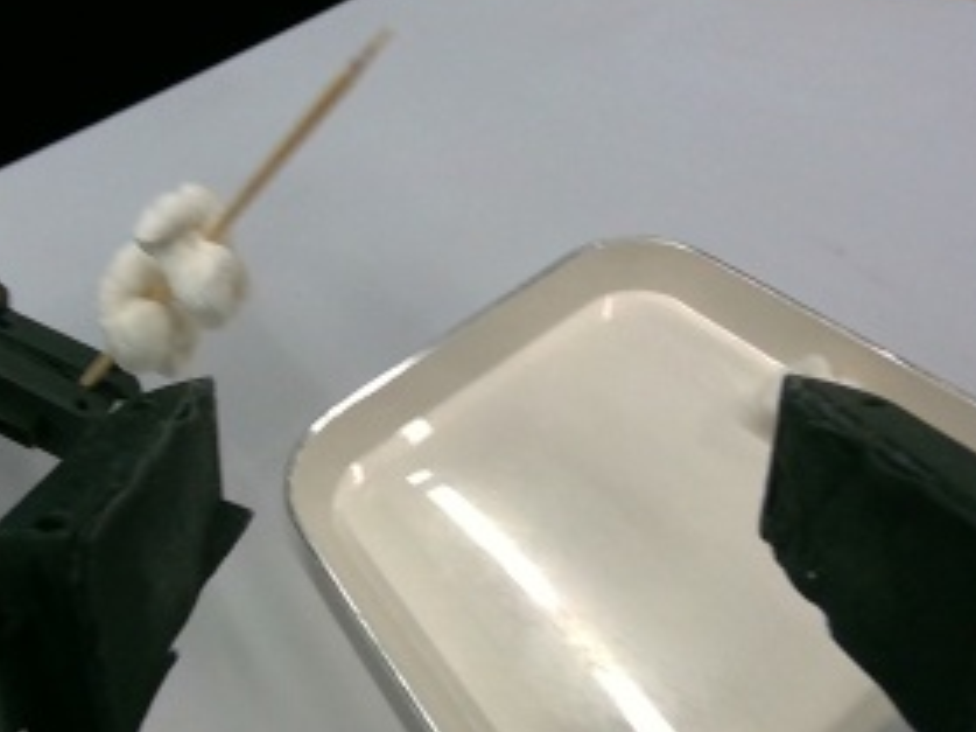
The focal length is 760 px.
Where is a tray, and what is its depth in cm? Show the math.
Position in the image: (599, 649)
Opposite edges: (414, 357), (892, 723)
Size in pixels = √((892 − 414)² + (723 − 357)²) = 602 px
Actual size ≈ 14.9 cm
Depth = focal length × actual size / size in pixels = 760 × 14.9 / 602 = 18.8 cm
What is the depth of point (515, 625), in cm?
18.9
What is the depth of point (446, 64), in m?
0.412
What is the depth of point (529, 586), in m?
0.194
